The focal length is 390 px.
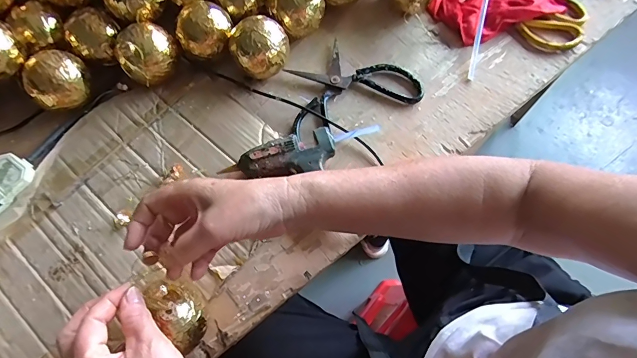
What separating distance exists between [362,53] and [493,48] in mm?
179

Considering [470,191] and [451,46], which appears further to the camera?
[451,46]

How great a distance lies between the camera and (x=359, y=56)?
0.549 meters

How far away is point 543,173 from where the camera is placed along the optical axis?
317mm

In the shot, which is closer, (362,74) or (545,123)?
(362,74)

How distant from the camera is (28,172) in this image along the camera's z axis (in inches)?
18.36

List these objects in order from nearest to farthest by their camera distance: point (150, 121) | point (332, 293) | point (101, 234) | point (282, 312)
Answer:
point (101, 234) → point (150, 121) → point (282, 312) → point (332, 293)

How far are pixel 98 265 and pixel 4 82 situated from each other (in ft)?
0.904

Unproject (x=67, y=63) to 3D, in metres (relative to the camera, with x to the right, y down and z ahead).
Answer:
(-0.305, -0.140, 0.474)

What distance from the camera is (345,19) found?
0.578 meters

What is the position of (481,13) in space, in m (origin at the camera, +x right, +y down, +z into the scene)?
(0.228, -0.233, 0.546)

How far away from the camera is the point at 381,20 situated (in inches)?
22.67

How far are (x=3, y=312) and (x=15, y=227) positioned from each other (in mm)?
94

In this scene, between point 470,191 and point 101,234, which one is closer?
point 470,191

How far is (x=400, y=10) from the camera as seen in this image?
56.4 cm

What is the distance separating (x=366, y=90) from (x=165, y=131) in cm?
26.8

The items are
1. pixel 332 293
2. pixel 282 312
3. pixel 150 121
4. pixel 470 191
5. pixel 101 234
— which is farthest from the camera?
pixel 332 293

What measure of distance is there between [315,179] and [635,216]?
0.216 m

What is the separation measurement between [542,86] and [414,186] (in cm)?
31.9

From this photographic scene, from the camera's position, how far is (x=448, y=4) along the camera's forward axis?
0.559 meters

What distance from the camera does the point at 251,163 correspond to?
44.7 cm

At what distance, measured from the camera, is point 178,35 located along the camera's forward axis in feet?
1.621

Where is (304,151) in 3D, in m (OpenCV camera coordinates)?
(-0.016, -0.031, 0.446)
